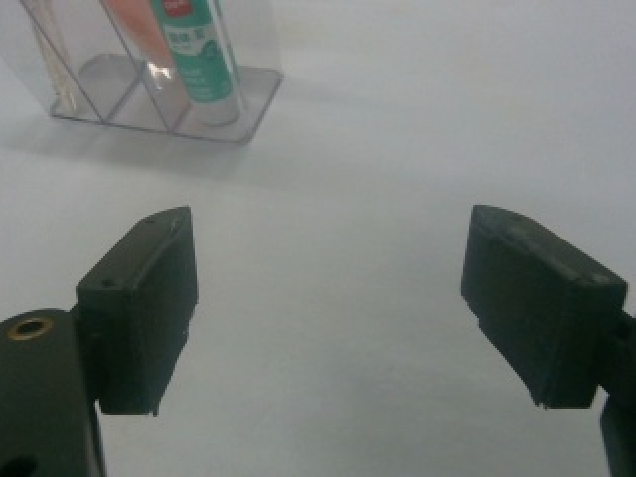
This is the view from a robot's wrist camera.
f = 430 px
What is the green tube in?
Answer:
The green tube is in a clear plastic holder with compartments.
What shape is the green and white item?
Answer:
A cylinder.
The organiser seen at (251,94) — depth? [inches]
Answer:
The organiser seen at (251,94) has a depth from the camera of 8.6 inches.
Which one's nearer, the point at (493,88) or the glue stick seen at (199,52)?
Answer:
Checking the point at (493,88) against the glue stick seen at (199,52), the one with less depth is the glue stick seen at (199,52).
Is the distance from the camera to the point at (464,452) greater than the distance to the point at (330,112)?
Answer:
no
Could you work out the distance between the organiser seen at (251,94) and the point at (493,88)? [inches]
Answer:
The vector from the organiser seen at (251,94) to the point at (493,88) has a length of 4.8 inches.
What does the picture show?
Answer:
A robot gripper's two dark jaws are open over a pale surface, with a clear divided holder containing a green and white tube and other items behind them.
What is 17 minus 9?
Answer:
8.
